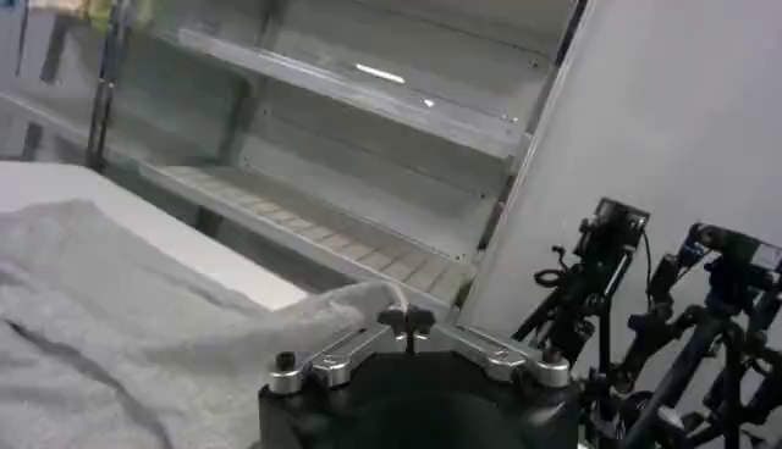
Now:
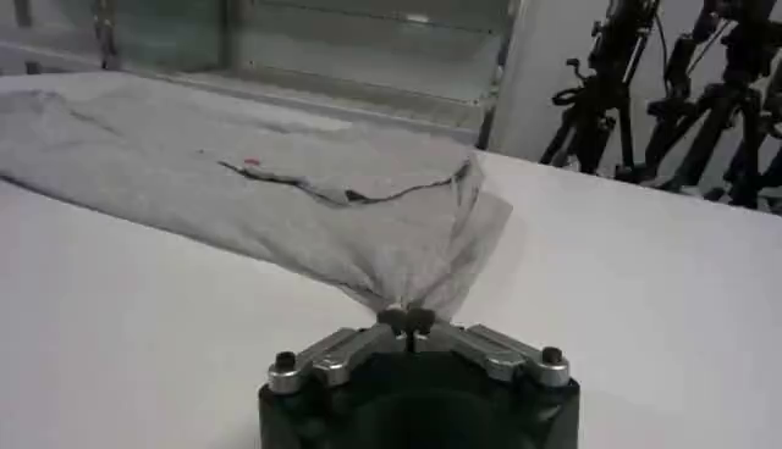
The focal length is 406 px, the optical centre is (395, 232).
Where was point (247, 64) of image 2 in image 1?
[243, 164]
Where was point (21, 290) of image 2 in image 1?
out of view
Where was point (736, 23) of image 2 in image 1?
[718, 254]
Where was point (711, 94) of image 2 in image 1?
[693, 318]
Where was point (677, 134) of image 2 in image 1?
[656, 351]
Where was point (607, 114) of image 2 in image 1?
[587, 319]
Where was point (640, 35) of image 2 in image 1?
[626, 253]
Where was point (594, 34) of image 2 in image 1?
[581, 230]
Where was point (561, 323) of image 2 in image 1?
out of view
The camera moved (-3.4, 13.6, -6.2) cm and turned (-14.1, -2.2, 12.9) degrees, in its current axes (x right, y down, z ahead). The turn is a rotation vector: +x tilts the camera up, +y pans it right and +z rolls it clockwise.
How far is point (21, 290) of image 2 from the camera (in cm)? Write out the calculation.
In image 1: out of view, so can't triangulate
Estimated depth ≈ 21.5 cm
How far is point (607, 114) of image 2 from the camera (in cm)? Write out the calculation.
In image 1: (587, 319)
Lens distortion: small
Without the rotation = (587, 319) rotated by (14.1, 2.2, -12.9) degrees = (608, 172)
Disparity in y = 172 - 114 = 58 px
Pixels from centre = 172 - 232 = -60 px
Depth = (focal length · move down - pixels from centre · move ahead) / disparity = (406 · 13.6 - (-60) · (-6.2)) / 58 = (5521.6 - 372) / 58 = 5149.6 / 58 = 88.8 cm
